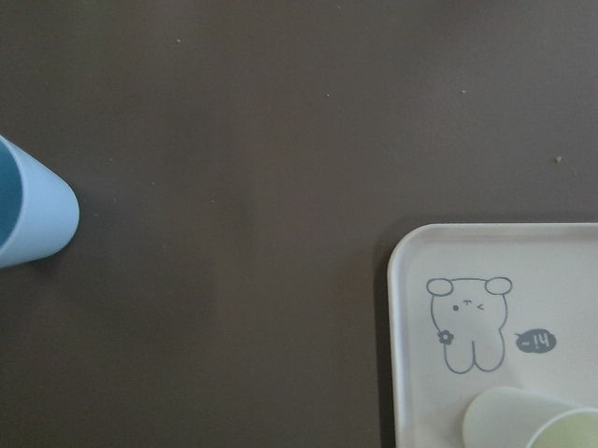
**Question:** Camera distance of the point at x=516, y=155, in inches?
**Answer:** 12.2 in.

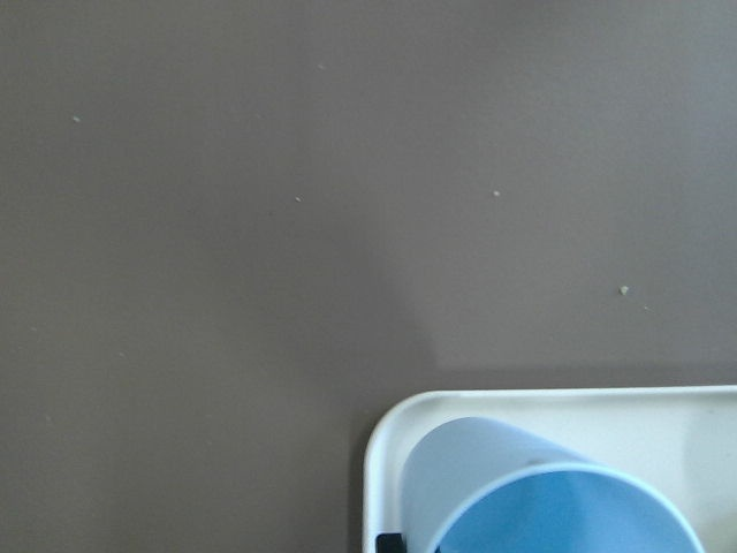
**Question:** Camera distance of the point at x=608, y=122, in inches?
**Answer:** 10.5 in.

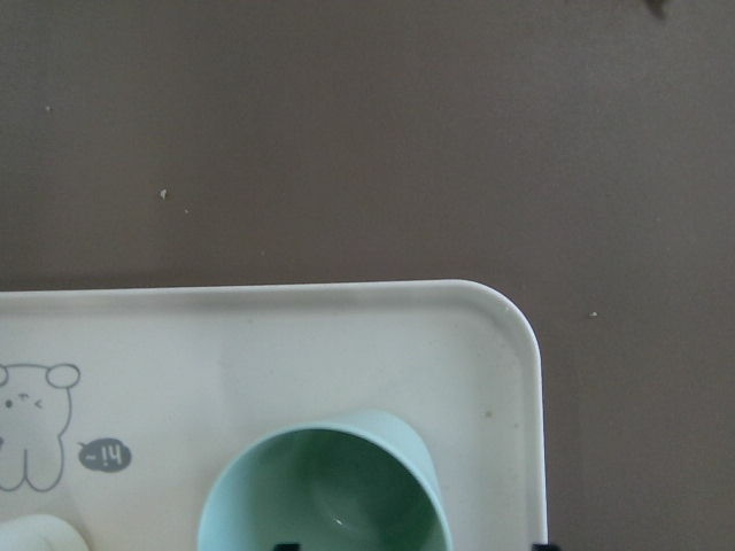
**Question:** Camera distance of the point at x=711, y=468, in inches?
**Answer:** 8.3 in.

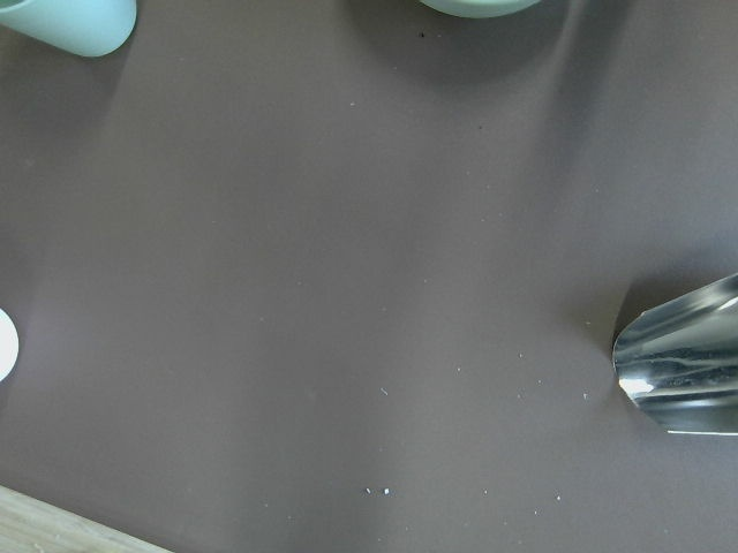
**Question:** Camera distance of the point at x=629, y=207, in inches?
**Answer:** 12.3 in.

